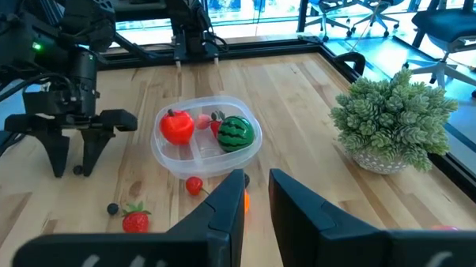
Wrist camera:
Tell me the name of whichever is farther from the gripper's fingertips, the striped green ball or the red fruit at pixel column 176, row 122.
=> The red fruit.
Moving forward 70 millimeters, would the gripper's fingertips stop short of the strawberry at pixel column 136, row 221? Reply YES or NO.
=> YES.
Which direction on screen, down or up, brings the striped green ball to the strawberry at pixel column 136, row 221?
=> Down.
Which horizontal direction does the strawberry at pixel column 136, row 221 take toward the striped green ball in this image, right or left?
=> Right.
